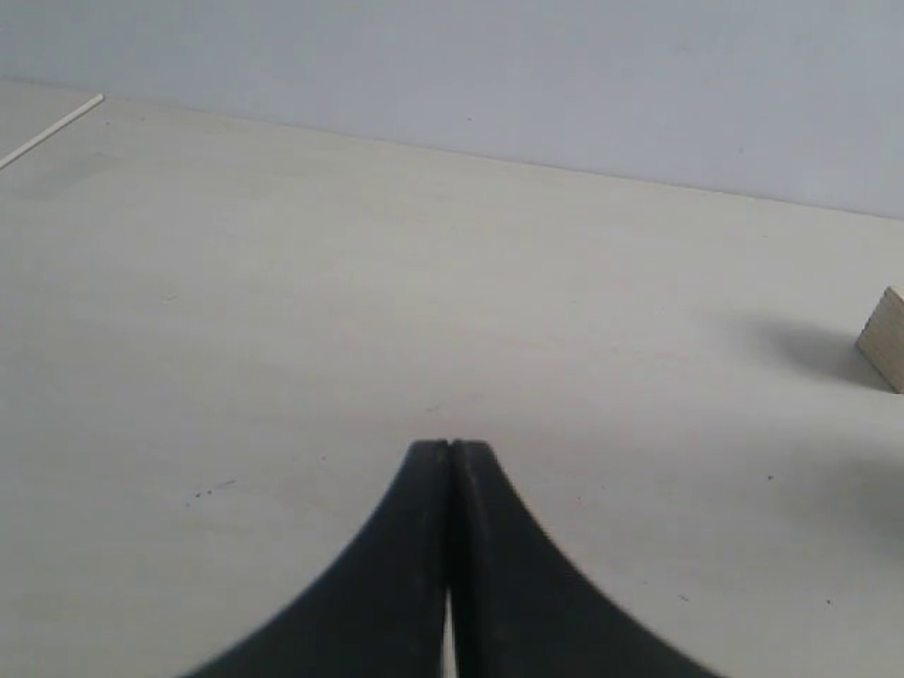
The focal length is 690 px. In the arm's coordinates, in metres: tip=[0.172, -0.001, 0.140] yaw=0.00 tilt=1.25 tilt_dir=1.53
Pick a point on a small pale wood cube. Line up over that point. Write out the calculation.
Small pale wood cube: pixel (880, 342)
Where the gripper would land: below the picture
Gap right in the picture ≈ 0.304 m
Gap up in the picture ≈ 0.271 m
Picture right, in the arm's axes = (cos(yaw), sin(yaw)) = (cos(0.00), sin(0.00)) = (1.000, 0.000)
Picture up, in the arm's axes = (-sin(yaw), cos(yaw)) = (0.000, 1.000)
Move = gap right × picture right + gap up × picture up = 0.304 × (1.000, 0.000) + 0.271 × (0.000, 1.000) = (0.304, 0.271) m
New position = tip + move = (0.172, -0.001) + (0.304, 0.271) = (0.476, 0.270) m
Length of the move = √(0.304² + 0.271²) = 0.407 m
Lined up to begin with (within 0.02 m)? 0.407 ≥ 0.02, so no
